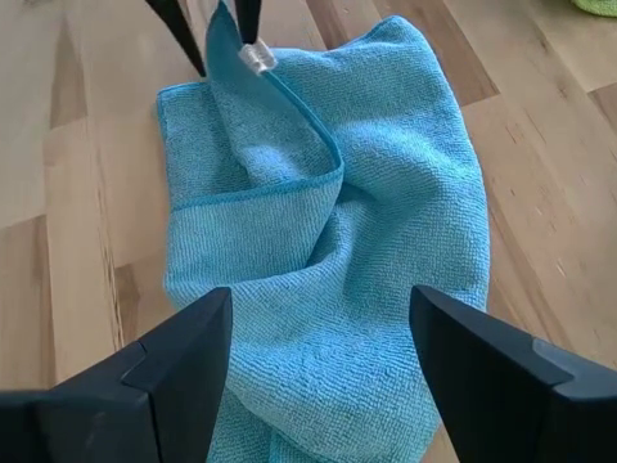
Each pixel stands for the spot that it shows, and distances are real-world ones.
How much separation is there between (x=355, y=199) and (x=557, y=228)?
4.35 inches

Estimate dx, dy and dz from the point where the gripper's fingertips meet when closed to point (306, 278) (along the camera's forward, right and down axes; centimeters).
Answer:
(10.5, -0.6, 0.5)

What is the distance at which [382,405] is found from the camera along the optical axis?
0.605 ft

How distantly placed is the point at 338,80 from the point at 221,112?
7.8cm

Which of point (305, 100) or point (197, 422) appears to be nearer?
point (197, 422)

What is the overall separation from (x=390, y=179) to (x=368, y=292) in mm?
65

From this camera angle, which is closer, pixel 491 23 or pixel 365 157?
pixel 365 157

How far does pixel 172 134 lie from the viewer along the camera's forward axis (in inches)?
10.90

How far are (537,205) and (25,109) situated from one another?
37.3 centimetres

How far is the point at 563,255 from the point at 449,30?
0.554 ft

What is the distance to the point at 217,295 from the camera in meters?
0.10

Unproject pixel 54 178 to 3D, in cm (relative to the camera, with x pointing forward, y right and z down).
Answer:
(29.1, -18.4, -3.9)

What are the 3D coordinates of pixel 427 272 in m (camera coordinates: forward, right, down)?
(0.215, 0.060, 0.021)

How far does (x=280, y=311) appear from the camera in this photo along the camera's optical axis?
0.21 meters

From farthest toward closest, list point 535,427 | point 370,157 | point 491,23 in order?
point 491,23, point 370,157, point 535,427

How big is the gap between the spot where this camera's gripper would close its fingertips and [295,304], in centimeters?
10.5

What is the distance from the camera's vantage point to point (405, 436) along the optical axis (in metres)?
0.18

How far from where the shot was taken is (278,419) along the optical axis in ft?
0.62

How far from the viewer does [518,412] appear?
0.217 ft

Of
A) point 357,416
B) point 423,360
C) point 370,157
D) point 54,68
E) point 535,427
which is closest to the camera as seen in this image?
point 535,427

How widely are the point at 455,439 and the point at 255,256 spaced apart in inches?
6.23

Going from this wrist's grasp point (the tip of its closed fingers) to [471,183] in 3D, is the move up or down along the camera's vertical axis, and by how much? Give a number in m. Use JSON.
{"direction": "up", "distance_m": 0.045}

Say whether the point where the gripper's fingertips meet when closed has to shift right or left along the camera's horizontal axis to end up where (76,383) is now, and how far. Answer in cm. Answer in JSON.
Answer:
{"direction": "left", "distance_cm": 3.8}

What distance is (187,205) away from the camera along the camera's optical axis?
0.23 meters

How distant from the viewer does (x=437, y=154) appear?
23.5 cm

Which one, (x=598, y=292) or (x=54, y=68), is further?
(x=54, y=68)

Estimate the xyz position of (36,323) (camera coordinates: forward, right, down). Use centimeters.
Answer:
(25.1, -17.1, 5.8)
